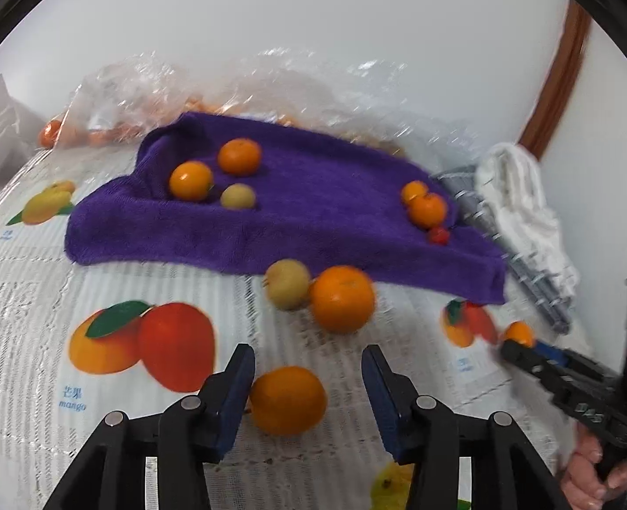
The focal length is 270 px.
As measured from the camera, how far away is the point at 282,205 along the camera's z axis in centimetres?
22.7

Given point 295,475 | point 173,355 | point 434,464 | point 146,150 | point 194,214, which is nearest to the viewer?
point 434,464

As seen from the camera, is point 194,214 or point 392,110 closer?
point 194,214

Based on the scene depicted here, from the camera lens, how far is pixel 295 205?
234 millimetres

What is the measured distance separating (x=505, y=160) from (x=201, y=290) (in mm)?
488

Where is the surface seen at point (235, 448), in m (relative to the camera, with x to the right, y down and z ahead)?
(-0.034, 0.083, 0.091)

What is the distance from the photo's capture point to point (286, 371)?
4.18 inches

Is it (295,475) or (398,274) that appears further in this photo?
(398,274)

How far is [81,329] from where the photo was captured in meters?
0.101

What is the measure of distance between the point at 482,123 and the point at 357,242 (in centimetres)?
56.0

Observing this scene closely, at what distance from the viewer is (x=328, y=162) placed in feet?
1.094

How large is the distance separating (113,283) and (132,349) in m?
0.048

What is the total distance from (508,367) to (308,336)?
185 mm

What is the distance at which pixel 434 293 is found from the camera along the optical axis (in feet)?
0.705

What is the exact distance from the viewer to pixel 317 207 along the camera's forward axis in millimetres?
243

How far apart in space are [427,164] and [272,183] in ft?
1.051

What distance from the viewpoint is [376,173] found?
0.352m

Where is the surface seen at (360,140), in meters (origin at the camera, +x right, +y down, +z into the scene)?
(0.067, -0.167, 0.364)

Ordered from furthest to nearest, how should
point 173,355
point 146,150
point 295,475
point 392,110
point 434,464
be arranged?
point 392,110
point 146,150
point 173,355
point 295,475
point 434,464

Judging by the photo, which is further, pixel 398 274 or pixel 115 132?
pixel 115 132

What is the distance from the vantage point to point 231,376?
0.275 ft

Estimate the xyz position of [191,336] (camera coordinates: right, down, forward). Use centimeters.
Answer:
(-6.3, 4.1, 12.5)

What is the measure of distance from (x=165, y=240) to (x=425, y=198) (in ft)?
0.820
